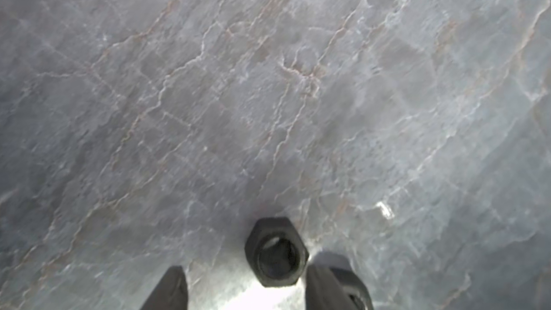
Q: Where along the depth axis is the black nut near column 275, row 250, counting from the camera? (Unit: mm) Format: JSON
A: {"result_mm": 128}
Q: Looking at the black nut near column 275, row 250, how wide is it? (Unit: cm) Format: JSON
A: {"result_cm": 2.3}
